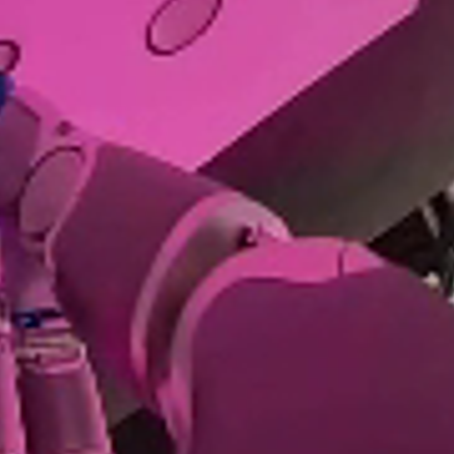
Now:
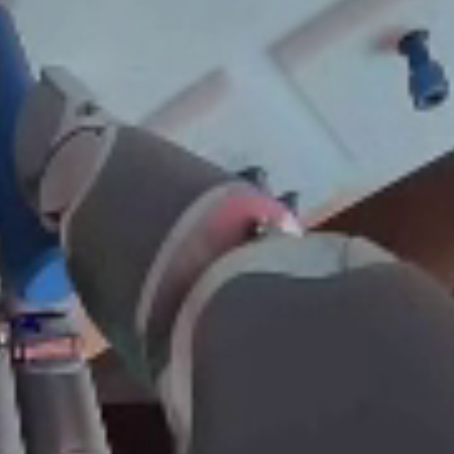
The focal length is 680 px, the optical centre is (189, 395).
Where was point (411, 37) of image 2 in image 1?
out of view
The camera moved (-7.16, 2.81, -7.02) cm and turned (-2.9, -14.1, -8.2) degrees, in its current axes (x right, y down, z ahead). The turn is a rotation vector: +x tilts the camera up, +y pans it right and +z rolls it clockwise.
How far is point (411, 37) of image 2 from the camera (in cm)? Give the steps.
Same point in image 1: out of view, so can't triangulate
Estimated depth ≈ 20.3 cm
